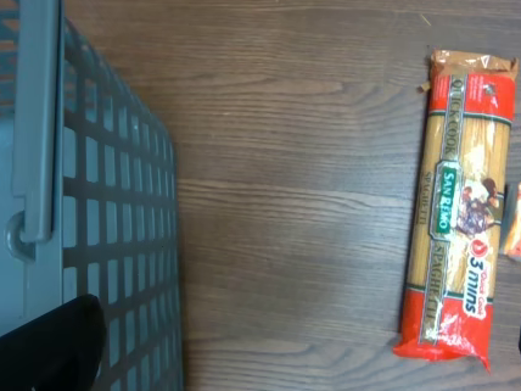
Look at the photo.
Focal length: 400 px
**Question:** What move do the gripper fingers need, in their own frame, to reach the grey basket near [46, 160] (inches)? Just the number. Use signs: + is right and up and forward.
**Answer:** -4.3, +0.2, +3.2

